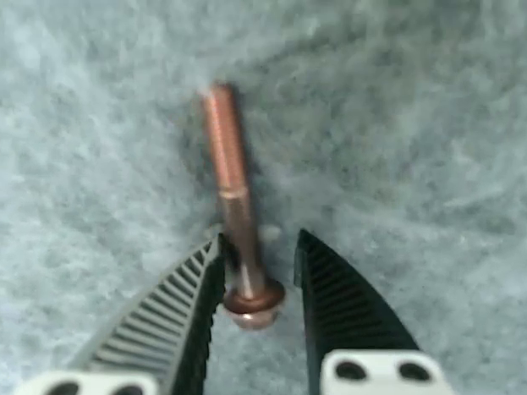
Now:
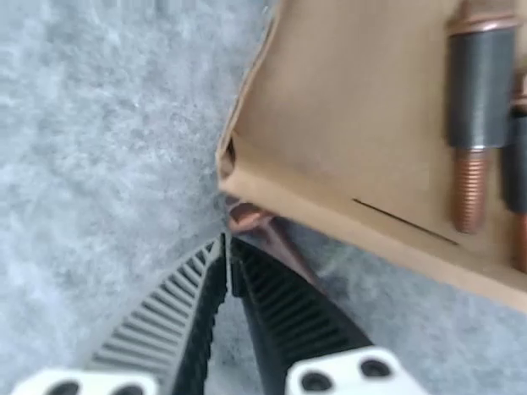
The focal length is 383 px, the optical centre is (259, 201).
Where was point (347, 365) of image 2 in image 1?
on the gripper
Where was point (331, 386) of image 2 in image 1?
on the gripper
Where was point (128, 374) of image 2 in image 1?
on the gripper
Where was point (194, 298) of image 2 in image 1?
on the gripper
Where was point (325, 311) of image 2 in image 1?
on the gripper
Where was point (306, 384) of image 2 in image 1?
on the gripper
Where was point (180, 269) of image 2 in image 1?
on the gripper
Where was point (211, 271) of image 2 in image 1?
on the gripper
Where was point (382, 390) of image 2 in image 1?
on the gripper
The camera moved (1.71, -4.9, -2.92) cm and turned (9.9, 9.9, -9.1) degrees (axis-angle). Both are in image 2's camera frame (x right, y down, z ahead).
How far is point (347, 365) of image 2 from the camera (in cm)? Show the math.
Match in image 1: it moves with the camera, so can't triangulate
Depth by eye ≈ 7.3 cm
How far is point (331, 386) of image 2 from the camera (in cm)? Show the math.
Match in image 1: it moves with the camera, so can't triangulate
Depth by eye ≈ 7.1 cm
